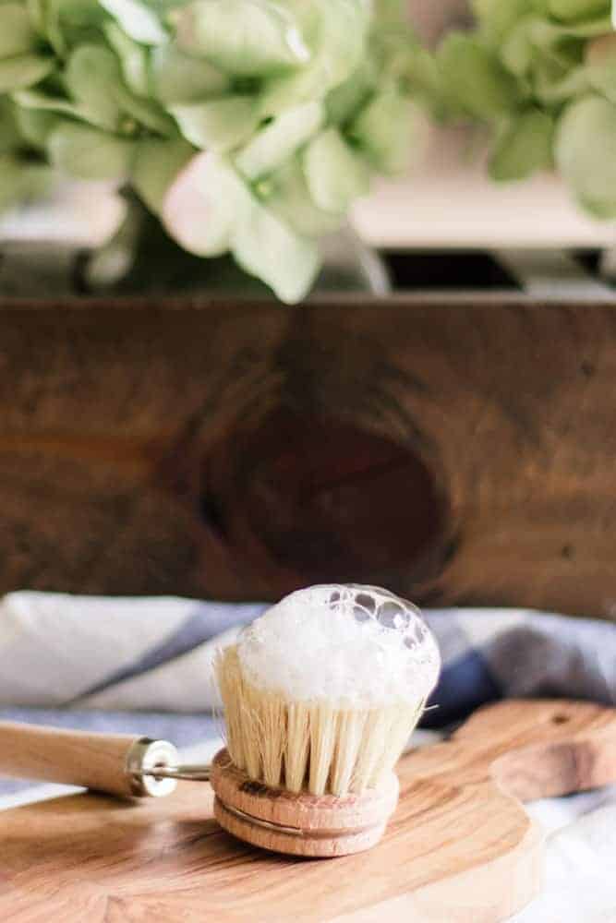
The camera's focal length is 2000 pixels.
How long would the wooden brush head be if I held it up to a ruler in cm? A rough figure will do. Just the number.
4
Hey, how wide's the wooden scrub brush near x=320, y=718 in cm? A rough figure will do. Just the number.
5
Which has the larger depth value, the hydrangea petal near x=205, y=205 or the wooden brush head?
hydrangea petal
